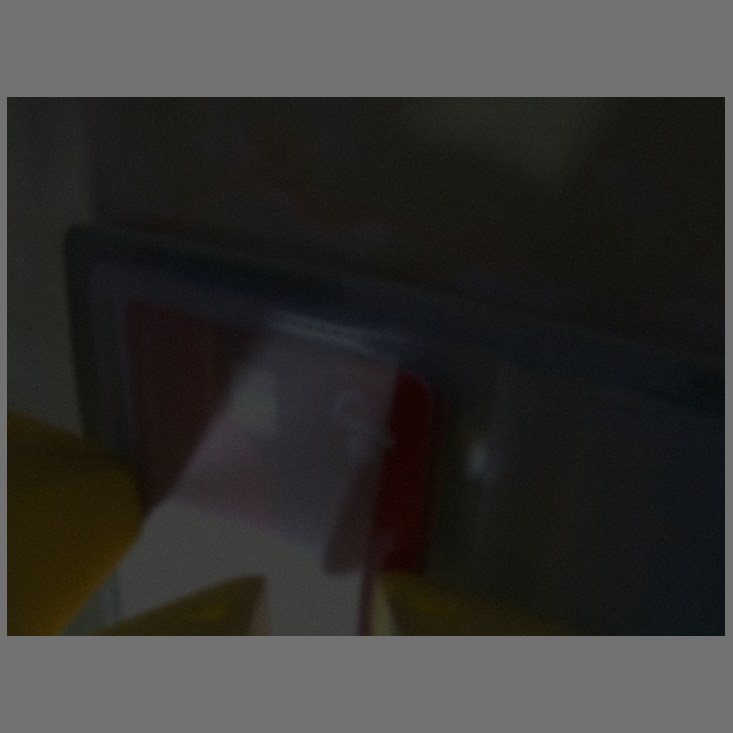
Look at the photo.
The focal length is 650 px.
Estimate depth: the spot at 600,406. 0.071 meters.
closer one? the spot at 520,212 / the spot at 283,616 The spot at 520,212.
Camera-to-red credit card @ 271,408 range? 0.093 meters.
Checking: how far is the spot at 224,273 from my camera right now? 0.100 meters.
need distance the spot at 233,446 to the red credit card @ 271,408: 0.011 meters.
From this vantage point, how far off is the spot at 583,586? 0.079 meters.
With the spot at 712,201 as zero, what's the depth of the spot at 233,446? 0.036 meters.
